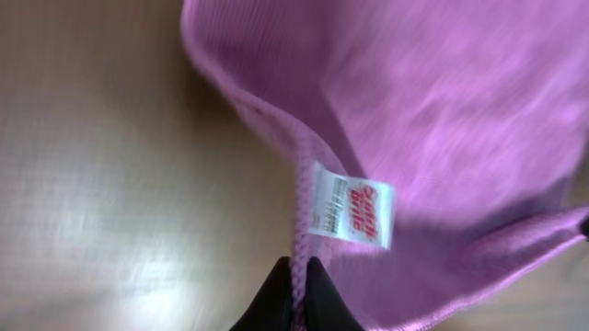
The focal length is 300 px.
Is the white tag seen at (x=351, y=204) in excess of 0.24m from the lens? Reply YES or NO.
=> NO.
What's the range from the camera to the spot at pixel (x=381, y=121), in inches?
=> 6.7in.
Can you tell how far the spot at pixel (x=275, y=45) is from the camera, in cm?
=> 13.9cm.
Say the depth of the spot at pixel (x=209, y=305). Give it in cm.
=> 16.5cm.
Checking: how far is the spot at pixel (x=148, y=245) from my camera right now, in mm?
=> 144mm.
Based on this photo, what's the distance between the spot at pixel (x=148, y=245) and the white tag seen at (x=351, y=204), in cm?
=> 10.7cm.
